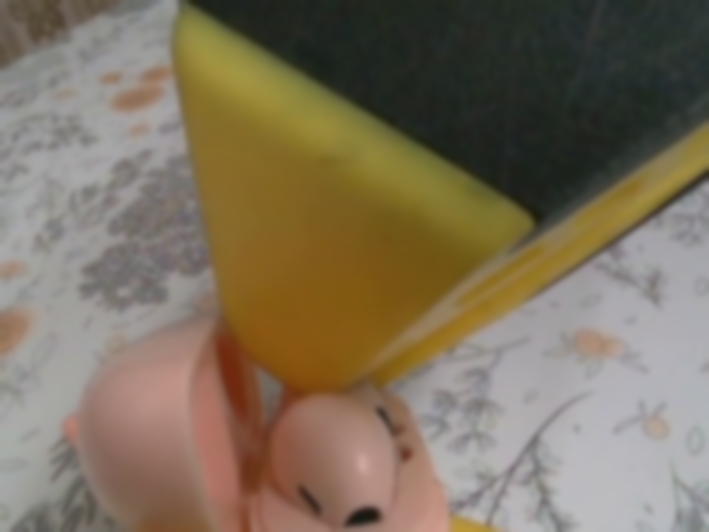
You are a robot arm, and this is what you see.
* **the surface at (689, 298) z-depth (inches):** 10.1
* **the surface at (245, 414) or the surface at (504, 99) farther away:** surface at (245, 414)
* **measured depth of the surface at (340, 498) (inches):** 2.3
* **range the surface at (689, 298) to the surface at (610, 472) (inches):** 3.7
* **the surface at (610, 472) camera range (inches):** 7.9
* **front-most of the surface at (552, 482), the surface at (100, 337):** surface at (552, 482)
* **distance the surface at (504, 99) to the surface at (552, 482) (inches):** 7.2
